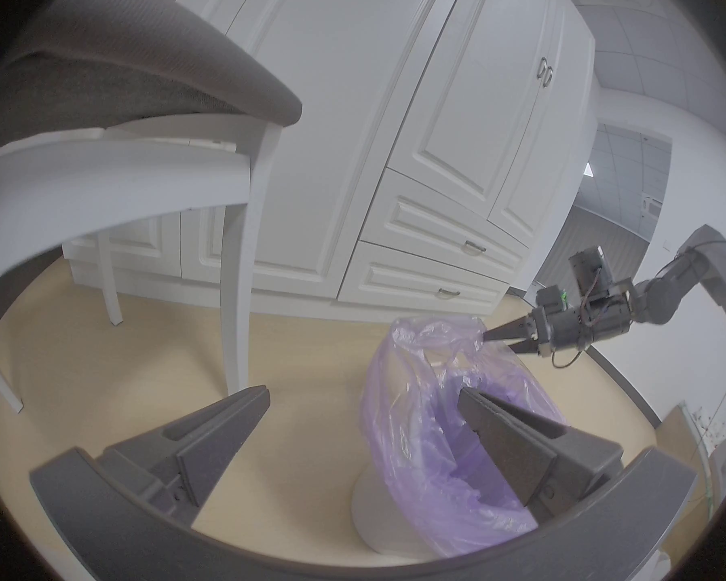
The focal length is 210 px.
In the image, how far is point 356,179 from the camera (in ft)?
1.382

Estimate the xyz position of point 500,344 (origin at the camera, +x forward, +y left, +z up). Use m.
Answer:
(0.252, -0.189, -0.075)

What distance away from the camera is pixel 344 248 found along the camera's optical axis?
50.4 centimetres

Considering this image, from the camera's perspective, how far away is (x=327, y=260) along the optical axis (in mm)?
508

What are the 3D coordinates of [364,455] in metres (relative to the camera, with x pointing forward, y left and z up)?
(0.321, -0.003, -0.299)

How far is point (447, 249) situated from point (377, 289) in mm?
251

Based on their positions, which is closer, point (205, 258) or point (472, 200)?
point (205, 258)

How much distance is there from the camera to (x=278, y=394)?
1.214 ft

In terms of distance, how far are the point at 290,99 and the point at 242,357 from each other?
0.888 ft

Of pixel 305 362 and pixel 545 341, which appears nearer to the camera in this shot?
pixel 545 341

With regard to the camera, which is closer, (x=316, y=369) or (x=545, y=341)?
(x=545, y=341)

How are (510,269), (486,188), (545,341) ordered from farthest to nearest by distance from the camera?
(510,269), (486,188), (545,341)

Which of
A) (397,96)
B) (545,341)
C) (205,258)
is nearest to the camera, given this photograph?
(545,341)

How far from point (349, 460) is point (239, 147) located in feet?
1.486

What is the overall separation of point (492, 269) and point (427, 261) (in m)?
0.341

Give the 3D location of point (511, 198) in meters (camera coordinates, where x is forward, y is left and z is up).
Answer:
(0.585, -0.507, 0.312)

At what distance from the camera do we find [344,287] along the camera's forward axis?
569mm

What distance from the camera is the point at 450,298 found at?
75.2 centimetres

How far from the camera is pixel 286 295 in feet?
1.746

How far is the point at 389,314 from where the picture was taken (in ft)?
2.289

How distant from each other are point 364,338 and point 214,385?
0.411 m

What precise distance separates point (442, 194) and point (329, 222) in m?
0.307

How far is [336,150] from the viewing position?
375 mm
